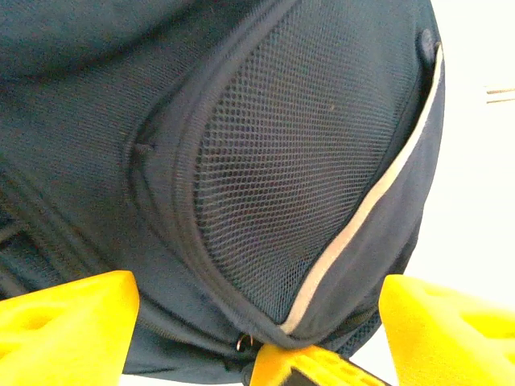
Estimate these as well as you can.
Input: Tell me whether the hand should shift up or down, as the wrist camera sees it, to point at the bag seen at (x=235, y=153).
Output: Up.
Input: Which direction and how far sideways to align the fingertips with the bag in centimetres?
Output: 0.9 cm to the left.
Input: How far in front of the end effector tip, along its axis, is the bag in centimetres?
Output: 3.1 cm.
